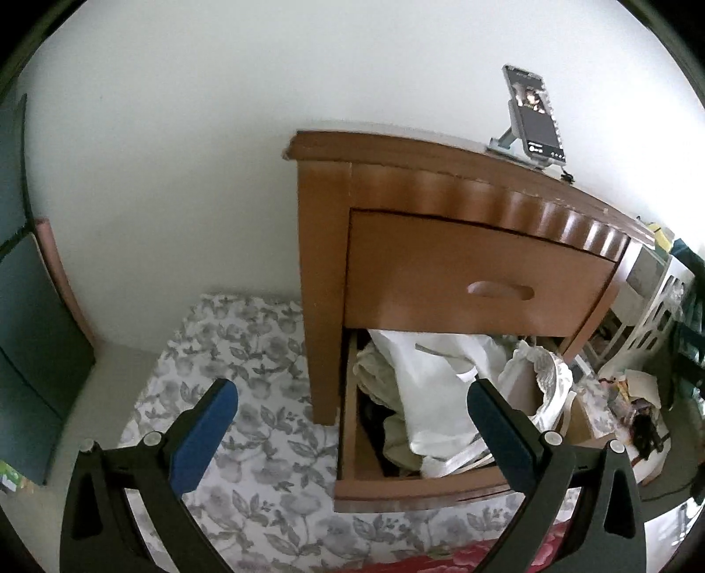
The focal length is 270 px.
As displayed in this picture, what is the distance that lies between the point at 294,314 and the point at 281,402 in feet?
0.882

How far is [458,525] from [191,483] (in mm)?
502

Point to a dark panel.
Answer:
[31, 344]

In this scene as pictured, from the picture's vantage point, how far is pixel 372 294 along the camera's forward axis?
0.979ft

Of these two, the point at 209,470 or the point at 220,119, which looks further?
the point at 220,119

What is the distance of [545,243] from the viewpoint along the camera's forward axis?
0.243 m

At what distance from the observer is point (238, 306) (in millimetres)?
738

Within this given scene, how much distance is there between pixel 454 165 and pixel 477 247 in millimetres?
100

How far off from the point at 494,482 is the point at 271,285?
720 millimetres

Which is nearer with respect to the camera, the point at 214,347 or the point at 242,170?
the point at 242,170

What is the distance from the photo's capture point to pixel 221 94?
0.422 meters

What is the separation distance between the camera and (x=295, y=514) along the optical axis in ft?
1.161

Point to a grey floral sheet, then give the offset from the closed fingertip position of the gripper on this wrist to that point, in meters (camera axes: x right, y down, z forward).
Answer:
(247, 397), offset (-0.223, 0.167, 0.397)

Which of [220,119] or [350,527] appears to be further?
[220,119]

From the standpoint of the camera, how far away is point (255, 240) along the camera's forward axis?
67.7 centimetres

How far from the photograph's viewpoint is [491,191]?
0.213 metres

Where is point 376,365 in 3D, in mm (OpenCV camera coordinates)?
(30, 74, 319)

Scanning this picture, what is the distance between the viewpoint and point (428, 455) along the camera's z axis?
0.226m

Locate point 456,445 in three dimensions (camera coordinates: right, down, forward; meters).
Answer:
(0.108, 0.146, 0.235)
